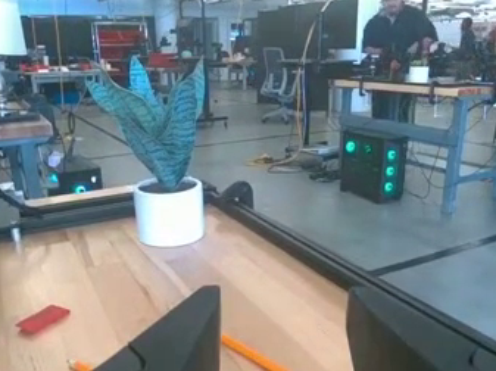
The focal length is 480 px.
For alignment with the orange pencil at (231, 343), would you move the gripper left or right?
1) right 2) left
2) left
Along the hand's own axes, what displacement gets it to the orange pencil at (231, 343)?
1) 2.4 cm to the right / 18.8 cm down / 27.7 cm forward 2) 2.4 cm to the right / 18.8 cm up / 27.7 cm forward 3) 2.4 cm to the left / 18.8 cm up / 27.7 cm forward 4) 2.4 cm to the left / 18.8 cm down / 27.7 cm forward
4) 2.4 cm to the left / 18.8 cm down / 27.7 cm forward
